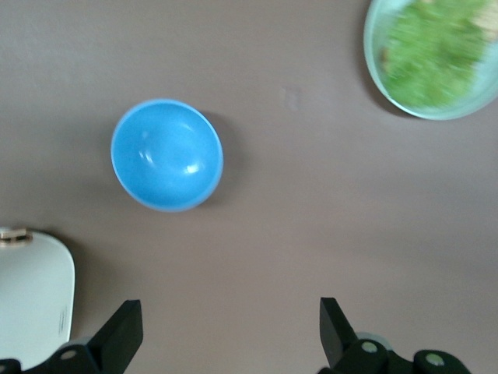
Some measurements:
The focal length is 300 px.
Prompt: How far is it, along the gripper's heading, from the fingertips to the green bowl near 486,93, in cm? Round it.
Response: 24 centimeters.

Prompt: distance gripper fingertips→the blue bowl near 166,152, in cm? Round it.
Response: 29 centimeters.

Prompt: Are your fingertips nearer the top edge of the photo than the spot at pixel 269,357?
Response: Yes.

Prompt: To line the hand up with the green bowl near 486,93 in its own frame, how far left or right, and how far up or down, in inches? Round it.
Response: Right: 12 inches, up: 7 inches.

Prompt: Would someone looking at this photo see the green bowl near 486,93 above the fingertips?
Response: Yes.

